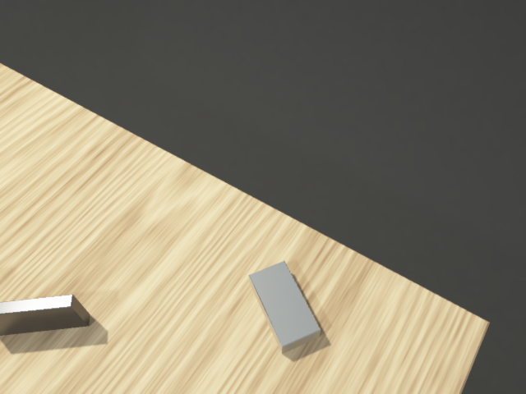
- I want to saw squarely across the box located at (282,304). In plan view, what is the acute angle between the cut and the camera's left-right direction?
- 22°
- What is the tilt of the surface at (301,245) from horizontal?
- 0°
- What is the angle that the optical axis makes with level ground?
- 55°
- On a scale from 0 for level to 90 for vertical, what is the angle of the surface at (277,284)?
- 0°
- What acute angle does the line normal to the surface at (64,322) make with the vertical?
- 90°
